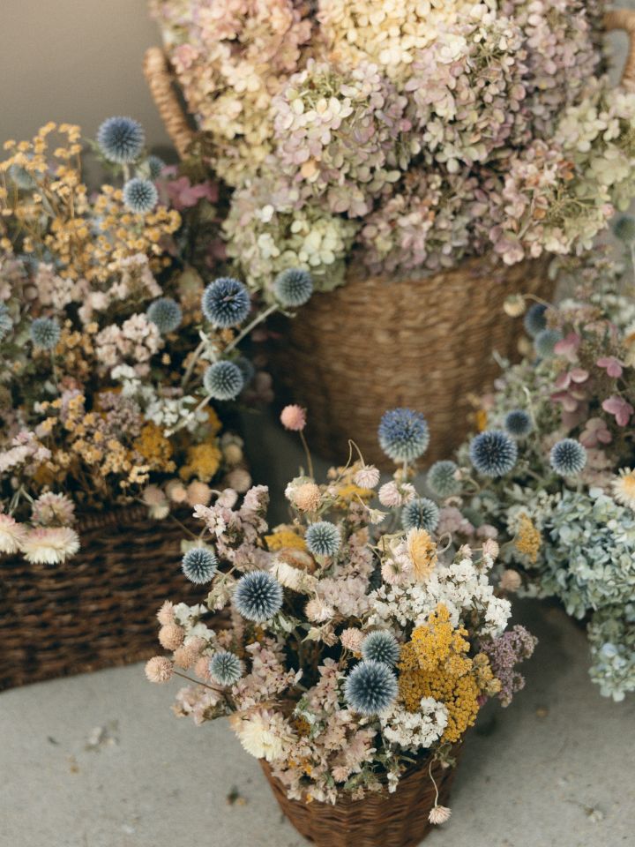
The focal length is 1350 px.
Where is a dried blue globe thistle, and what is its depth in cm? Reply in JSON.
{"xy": [370, 687], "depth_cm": 97.8}
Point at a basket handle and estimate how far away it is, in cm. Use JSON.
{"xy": [168, 100], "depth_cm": 138.6}
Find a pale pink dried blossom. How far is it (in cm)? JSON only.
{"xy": [50, 544], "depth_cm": 112.9}
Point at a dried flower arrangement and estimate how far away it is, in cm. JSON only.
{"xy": [343, 625], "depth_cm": 108.1}
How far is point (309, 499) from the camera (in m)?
1.029
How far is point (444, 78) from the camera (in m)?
1.210
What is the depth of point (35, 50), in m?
1.457
